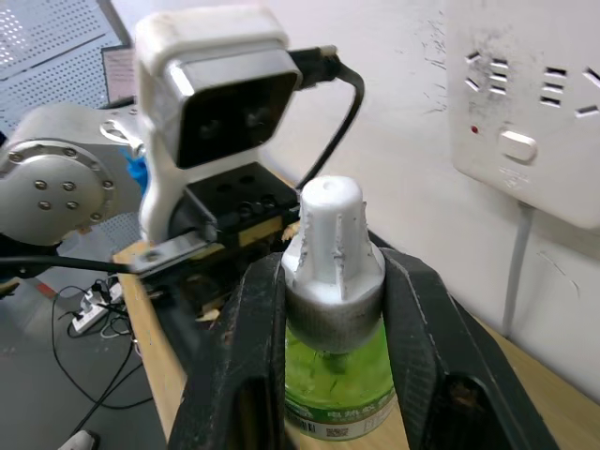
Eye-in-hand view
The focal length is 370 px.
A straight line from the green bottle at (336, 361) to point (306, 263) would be thirty-one millimetres long.
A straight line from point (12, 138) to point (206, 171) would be one hundred six millimetres long.
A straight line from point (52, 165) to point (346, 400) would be one hundred sixty-five millimetres long.
